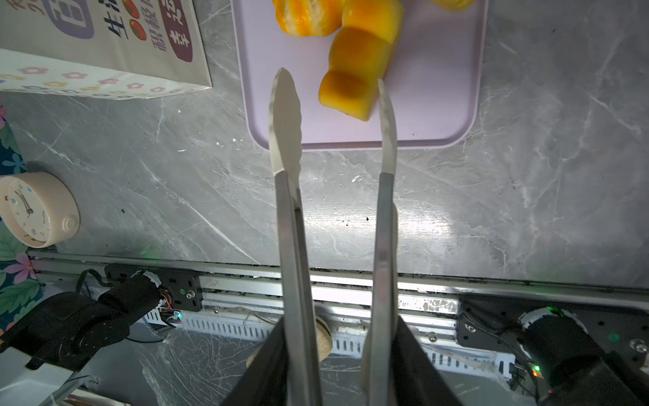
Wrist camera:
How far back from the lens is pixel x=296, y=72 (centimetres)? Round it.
about 28 centimetres
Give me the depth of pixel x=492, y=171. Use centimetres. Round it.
about 26 centimetres
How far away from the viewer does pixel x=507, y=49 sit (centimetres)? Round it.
about 23 centimetres
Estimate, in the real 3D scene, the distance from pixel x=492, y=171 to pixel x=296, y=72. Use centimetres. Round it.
about 25 centimetres
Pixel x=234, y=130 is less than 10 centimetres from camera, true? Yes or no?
no
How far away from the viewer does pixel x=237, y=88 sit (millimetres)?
about 298 millimetres
